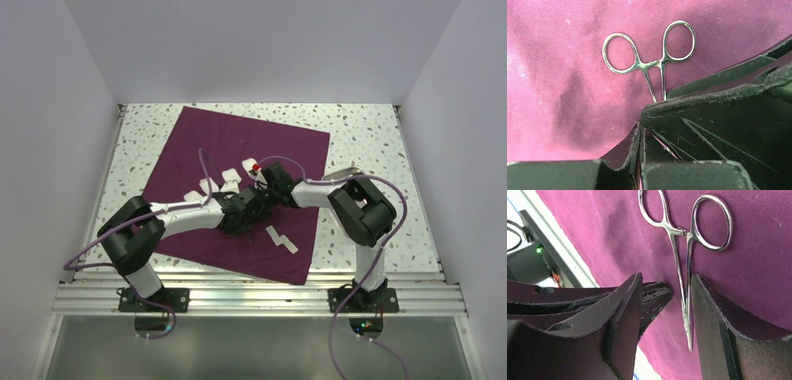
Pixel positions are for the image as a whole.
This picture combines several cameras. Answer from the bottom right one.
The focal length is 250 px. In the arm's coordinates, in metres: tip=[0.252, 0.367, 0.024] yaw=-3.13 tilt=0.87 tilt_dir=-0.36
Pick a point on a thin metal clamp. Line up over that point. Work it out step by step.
Thin metal clamp: at (680, 229)
Going straight down, the gripper lands at: (679, 272)
Error right in the image ≈ 0.000 m
Error up in the image ≈ 0.029 m
Image right, in the arm's axes = (cos(yaw), sin(yaw)) = (cos(-3.13), sin(-3.13)) = (-1.000, -0.012)
Image up, in the arm's axes = (-sin(yaw), cos(yaw)) = (0.012, -1.000)
Move = error right * image right + error up * image up = 0.000 * (-1.000, -0.012) + 0.029 * (0.012, -1.000) = (0.000, -0.029) m
Target = tip + move = (0.252, 0.367) + (0.000, -0.029) = (0.252, 0.338) m
Distance to move = sqrt(0.000^2 + (-0.029)^2) = 0.029 m
Lined up to begin with (within 0.02 m)? 0.029 >= 0.02, so no
